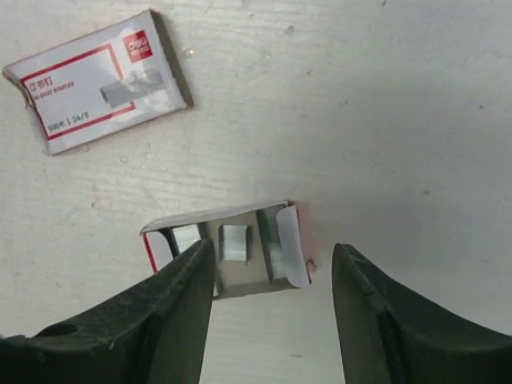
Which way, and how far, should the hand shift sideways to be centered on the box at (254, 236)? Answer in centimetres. 0.9 cm to the left.
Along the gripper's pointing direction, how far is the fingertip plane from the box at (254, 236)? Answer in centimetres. 3.1 cm.
